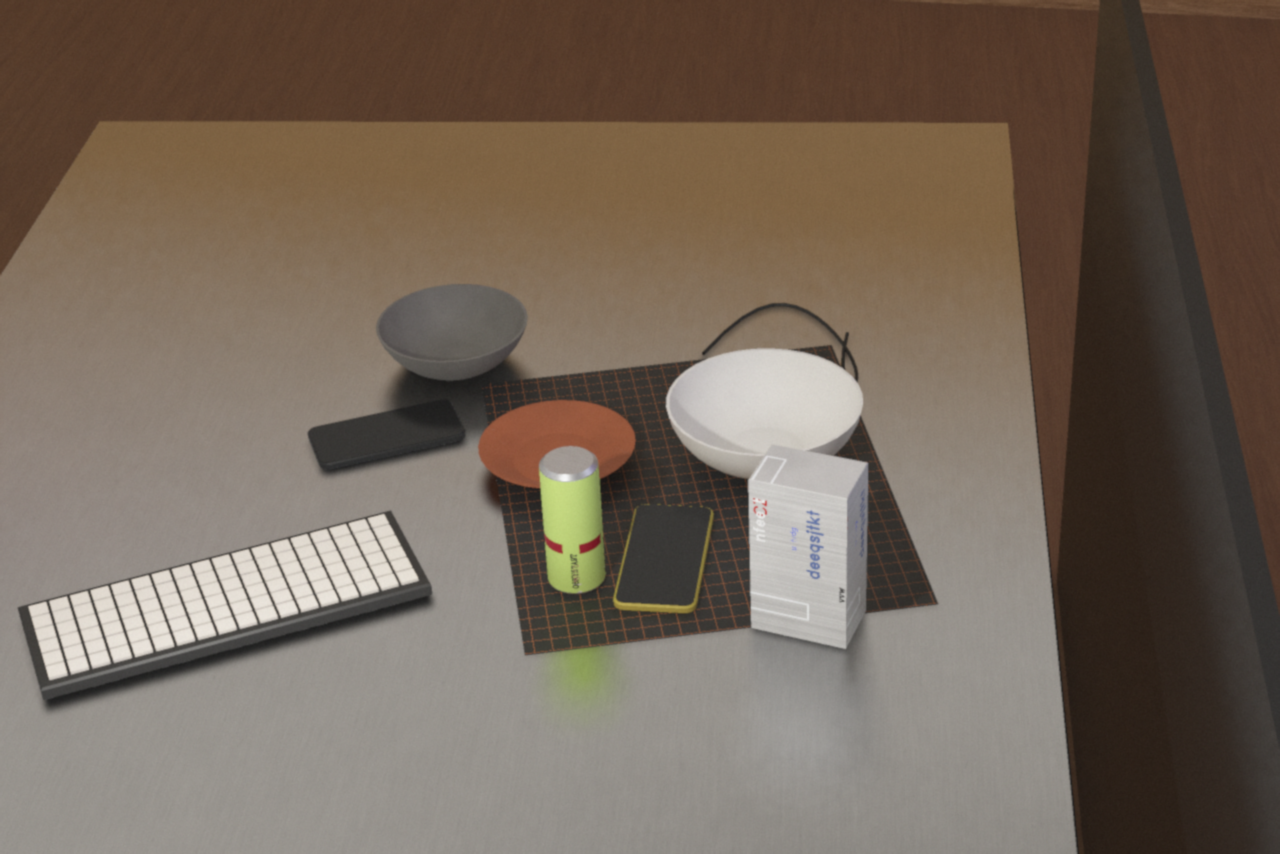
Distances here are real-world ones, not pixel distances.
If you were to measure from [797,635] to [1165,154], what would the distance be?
61.7 centimetres

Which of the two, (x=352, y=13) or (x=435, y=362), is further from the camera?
(x=352, y=13)

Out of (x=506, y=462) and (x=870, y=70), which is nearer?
(x=506, y=462)

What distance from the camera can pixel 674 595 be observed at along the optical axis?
2073 mm

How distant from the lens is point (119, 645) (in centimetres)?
203.5

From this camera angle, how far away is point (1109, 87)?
264.4 centimetres

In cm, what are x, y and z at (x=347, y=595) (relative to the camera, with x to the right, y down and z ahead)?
(-26.7, 15.4, 208.1)

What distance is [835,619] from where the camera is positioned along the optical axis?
199.7 centimetres

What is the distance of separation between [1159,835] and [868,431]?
0.488 metres

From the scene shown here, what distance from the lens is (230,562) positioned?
2131 millimetres

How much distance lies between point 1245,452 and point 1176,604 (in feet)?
5.145

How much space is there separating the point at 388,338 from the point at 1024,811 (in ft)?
3.022

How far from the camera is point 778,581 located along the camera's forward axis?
199.9 centimetres

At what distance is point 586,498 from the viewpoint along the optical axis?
6.675ft

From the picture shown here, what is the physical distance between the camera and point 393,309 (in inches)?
96.50

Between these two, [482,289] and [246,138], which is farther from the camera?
[246,138]

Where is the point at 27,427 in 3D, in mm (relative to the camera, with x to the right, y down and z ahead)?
(-637, 1, 2370)
